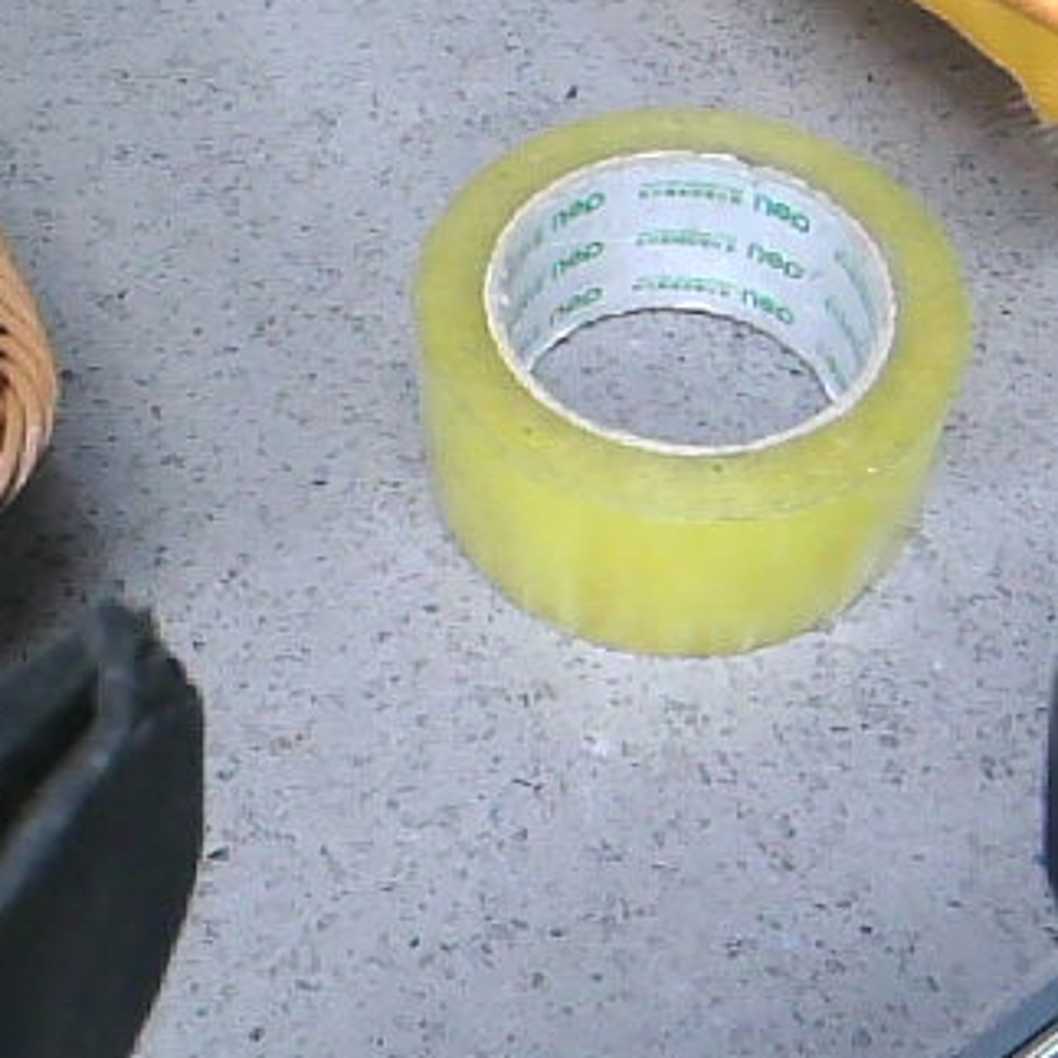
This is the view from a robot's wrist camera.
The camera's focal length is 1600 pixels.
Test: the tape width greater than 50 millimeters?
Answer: Yes.
